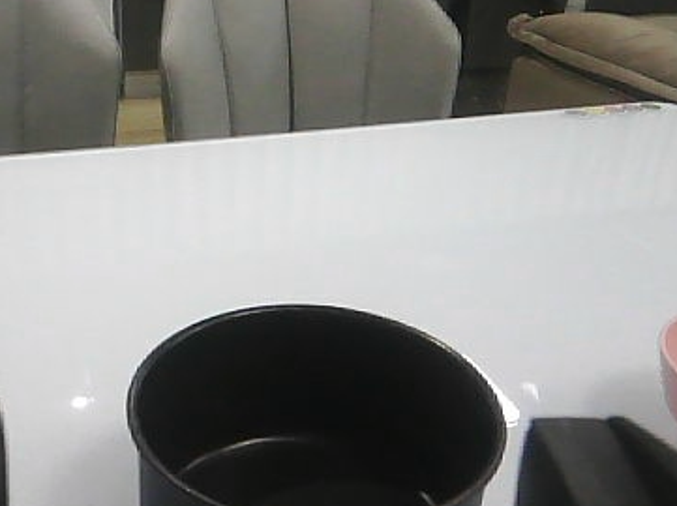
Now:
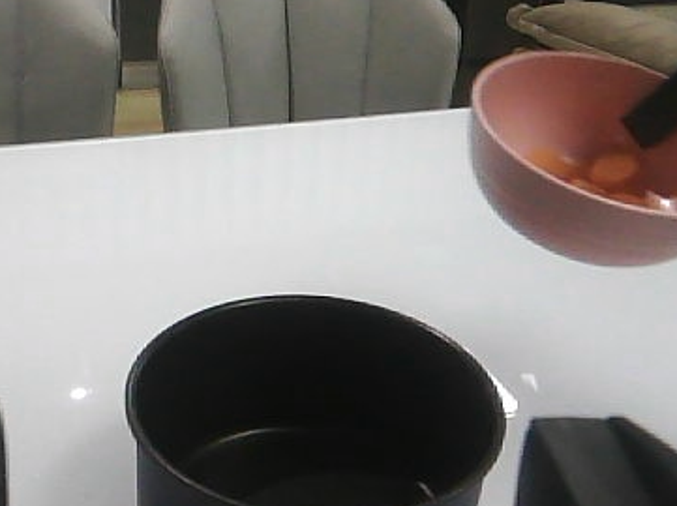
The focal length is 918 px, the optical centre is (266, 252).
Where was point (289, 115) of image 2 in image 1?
[291, 124]
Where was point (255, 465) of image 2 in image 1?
[257, 474]
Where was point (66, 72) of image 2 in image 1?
[68, 82]
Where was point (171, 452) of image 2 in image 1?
[173, 462]
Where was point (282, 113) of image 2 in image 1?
[283, 122]
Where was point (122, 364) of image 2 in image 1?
[124, 374]
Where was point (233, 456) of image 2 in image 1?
[234, 465]
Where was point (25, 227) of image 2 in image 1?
[27, 236]
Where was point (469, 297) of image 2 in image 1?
[471, 306]
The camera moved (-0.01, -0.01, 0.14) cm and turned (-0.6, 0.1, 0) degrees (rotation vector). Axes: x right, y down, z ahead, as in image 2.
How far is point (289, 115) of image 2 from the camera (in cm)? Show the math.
In image 1: (291, 124)
Lens distortion: small
With the camera's turn undone = (291, 124) rotated by (0.6, -0.1, 0) degrees = (289, 114)
Shift in y = 114 − 115 = -1 px, too small to triangulate
Estimated depth ≈ 143.1 cm
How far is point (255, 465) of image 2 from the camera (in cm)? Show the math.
In image 1: (257, 474)
Lens distortion: small
With the camera's turn undone = (257, 474) rotated by (0.6, -0.1, 0) degrees = (255, 464)
Shift in y = 464 − 465 = -1 px, too small to triangulate
Estimated depth ≈ 49.3 cm
